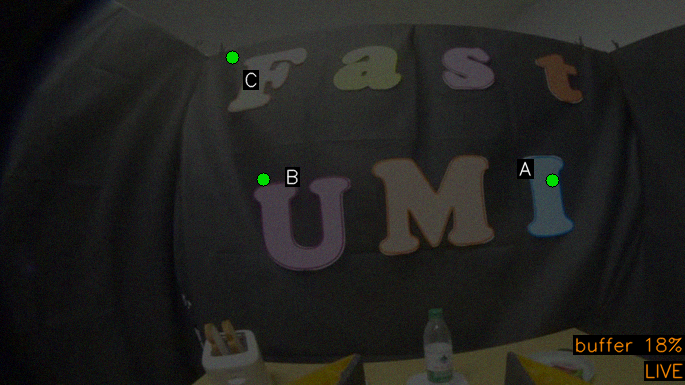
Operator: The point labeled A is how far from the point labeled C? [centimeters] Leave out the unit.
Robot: 136.5
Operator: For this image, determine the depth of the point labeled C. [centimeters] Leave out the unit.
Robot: 109.2
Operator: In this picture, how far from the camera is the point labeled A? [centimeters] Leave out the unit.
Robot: 79.5
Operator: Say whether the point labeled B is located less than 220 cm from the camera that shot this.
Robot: yes
